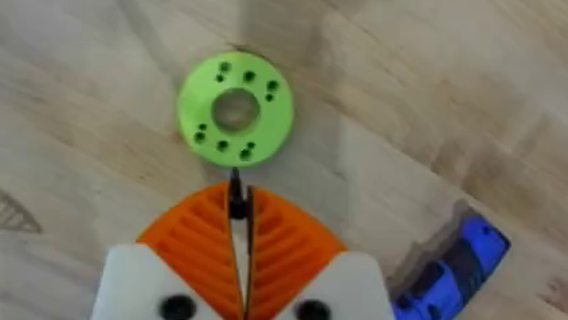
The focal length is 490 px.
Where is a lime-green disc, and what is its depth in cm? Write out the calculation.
Location: (237, 74)
Edge pixels: (177, 108), (292, 108)
Apparent span = 292 - 177 = 115 px
Real span ≈ 8.7 cm
Depth = focal length × real span / apparent span = 490 × 8.7 / 115 = 37.1 cm
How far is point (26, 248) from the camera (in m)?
0.42
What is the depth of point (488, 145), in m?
0.42
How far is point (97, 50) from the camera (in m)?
0.37
